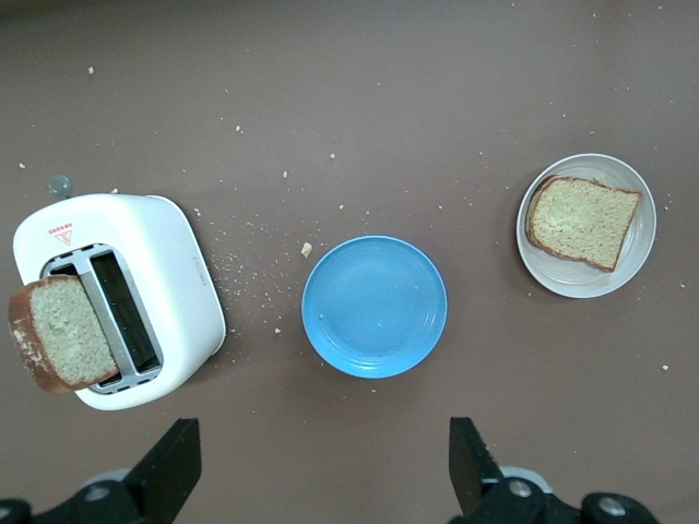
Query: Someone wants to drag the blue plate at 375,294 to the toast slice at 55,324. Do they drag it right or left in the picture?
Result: Left
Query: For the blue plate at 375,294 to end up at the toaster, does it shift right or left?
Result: Left
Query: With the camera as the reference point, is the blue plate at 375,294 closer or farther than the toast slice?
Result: Farther
